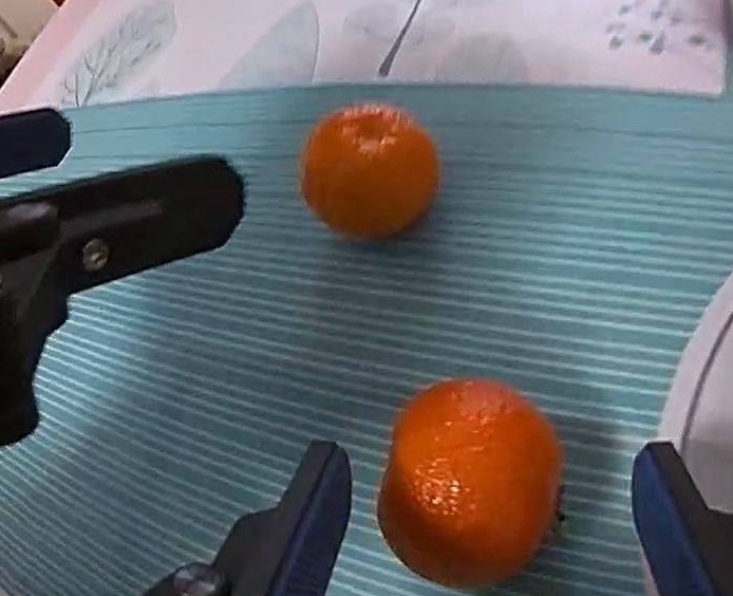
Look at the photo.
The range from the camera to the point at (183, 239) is 12.0 centimeters.
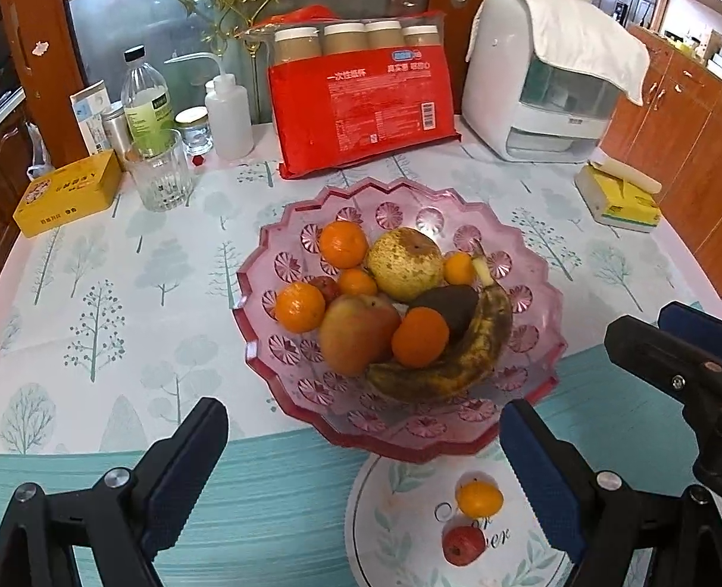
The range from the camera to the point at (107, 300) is 34.4 centimeters.
